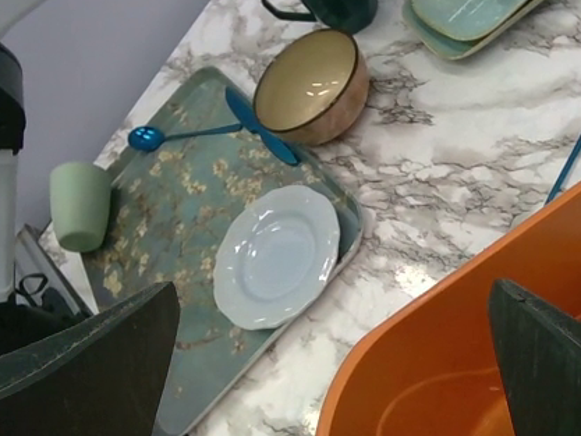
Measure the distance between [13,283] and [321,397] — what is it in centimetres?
36.2

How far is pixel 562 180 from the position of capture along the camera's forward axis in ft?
1.335

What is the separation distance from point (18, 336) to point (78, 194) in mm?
193

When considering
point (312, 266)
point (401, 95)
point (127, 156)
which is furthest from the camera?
point (127, 156)

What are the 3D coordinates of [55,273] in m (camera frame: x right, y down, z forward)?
(-0.333, 0.080, 0.818)

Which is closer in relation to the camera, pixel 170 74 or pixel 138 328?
pixel 138 328

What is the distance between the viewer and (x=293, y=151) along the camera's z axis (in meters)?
0.614

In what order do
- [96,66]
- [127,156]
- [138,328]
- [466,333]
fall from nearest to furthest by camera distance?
[138,328] → [466,333] → [127,156] → [96,66]

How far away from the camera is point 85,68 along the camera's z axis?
2.954ft

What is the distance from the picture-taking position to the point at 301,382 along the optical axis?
47.7 cm

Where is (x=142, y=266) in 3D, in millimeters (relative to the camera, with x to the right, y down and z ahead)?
(-177, 59, 688)

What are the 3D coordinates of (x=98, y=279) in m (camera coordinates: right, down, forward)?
(-0.246, 0.079, 0.736)

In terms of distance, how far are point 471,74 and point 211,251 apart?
332mm

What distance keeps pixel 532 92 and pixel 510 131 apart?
42 mm

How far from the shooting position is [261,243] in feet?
1.847

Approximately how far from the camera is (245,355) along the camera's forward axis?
0.524 m

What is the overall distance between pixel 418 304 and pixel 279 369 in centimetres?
27.4

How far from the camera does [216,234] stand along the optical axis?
2.055 feet

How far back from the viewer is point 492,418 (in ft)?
1.121

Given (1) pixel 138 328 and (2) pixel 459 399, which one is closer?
(1) pixel 138 328

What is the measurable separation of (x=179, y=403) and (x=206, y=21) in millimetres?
607

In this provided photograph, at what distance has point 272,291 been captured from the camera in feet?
1.717

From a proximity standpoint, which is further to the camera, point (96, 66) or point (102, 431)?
point (96, 66)
